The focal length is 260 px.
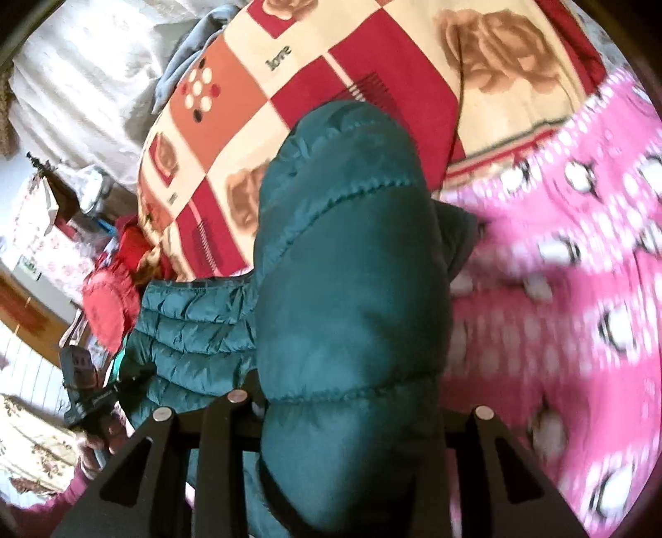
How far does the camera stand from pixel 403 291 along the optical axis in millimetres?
61

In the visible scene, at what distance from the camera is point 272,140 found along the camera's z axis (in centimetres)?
37.9

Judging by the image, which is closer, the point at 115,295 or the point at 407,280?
the point at 407,280

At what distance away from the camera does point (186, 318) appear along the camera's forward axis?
0.283 meters

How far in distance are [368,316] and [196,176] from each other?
62.4cm

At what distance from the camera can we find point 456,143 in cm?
25.3

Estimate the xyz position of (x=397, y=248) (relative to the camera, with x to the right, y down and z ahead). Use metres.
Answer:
(0.021, -0.009, 0.065)

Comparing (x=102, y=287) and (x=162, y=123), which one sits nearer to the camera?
(x=162, y=123)

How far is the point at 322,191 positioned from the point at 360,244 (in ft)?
0.077

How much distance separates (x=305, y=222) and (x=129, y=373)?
355mm

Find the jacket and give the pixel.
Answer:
[351, 269]

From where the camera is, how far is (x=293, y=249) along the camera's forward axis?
81 mm

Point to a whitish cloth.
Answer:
(83, 82)

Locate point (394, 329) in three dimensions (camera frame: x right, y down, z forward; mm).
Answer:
(18, 11, 59)

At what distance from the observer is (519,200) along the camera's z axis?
208 millimetres

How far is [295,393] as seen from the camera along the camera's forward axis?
65 mm

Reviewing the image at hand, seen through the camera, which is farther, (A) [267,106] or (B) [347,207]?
(A) [267,106]

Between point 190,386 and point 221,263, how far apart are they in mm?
418

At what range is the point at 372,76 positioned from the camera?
0.845 feet
